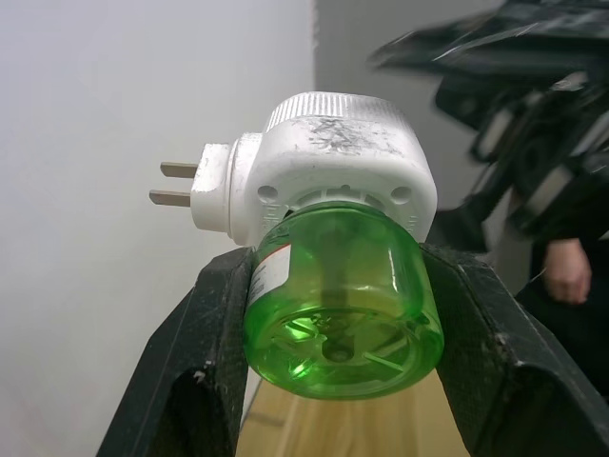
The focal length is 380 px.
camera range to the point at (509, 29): 9.7 cm
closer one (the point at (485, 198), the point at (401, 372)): The point at (401, 372)
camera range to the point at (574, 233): 13.1 cm
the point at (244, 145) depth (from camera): 10.2 cm
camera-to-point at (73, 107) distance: 18.3 cm
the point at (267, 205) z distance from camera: 9.6 cm
